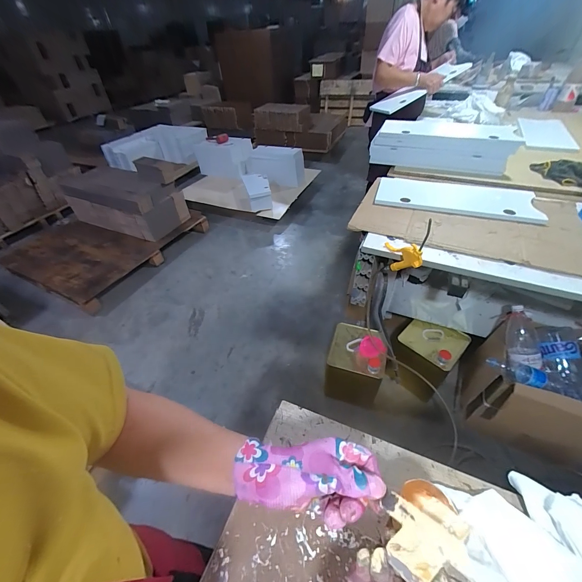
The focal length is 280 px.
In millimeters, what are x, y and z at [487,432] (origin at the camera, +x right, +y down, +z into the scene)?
(801, 576, 1132)

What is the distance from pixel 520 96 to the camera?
185.9 centimetres

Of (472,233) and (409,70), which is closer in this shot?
(472,233)

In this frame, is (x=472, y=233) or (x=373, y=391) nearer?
(x=472, y=233)

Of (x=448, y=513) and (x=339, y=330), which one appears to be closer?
(x=448, y=513)

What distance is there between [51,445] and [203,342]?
5.267ft

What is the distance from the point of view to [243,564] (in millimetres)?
315

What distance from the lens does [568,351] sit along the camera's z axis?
905mm

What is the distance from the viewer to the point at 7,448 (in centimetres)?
15.4

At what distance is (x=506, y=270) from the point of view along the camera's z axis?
0.71 metres

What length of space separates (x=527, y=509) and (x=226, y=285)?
73.71 inches

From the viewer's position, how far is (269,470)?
0.27m

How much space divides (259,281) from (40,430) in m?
1.90

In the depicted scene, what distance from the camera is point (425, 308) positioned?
1241mm

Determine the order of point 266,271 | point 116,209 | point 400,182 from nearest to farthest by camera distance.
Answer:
point 400,182
point 266,271
point 116,209

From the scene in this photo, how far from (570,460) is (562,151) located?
1293 mm

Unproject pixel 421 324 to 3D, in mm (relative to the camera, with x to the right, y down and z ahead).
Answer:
(616, 160, 1310)

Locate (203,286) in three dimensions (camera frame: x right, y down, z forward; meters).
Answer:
(-0.655, -0.035, 2.072)

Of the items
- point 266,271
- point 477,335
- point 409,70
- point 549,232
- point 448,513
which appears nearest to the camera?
point 448,513

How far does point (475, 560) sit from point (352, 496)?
0.591 feet

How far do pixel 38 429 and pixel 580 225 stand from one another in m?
1.27

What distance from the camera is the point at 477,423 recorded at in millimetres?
1163

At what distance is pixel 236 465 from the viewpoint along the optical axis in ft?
0.93
